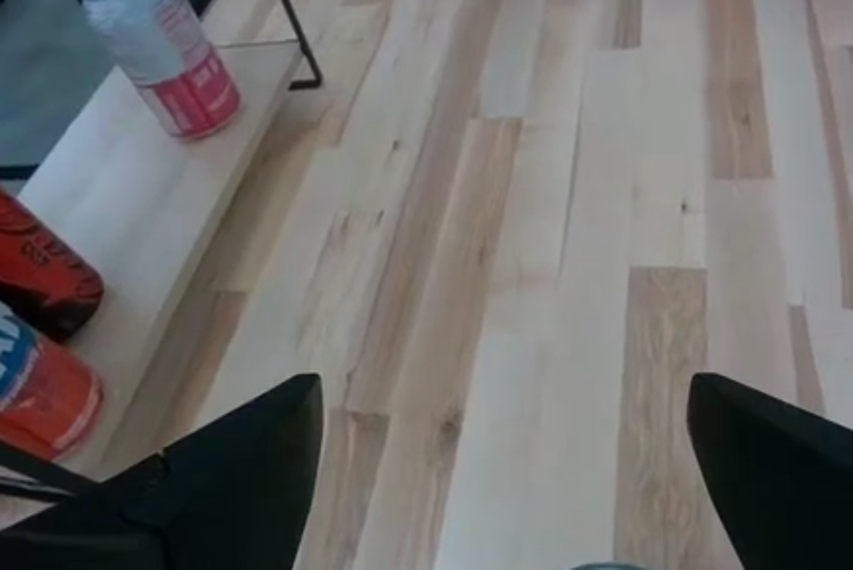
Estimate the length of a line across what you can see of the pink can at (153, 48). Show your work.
Real size ≈ 6.2 cm
Opposite edges: (124, 69), (197, 19)
Size in pixels = √((197 - 124)² + (69 - 19)²) = 88 px
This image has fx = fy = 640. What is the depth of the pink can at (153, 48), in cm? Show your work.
Depth = focal length · real size / size in pixels = 640 · 6.2 / 88 = 45.1 cm
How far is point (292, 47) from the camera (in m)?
0.54
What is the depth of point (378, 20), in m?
0.61
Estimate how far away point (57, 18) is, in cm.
248.9
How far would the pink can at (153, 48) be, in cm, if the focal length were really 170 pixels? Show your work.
Depth = focal length · real size / size in pixels = 170 · 6.2 / 88 = 12.0 cm
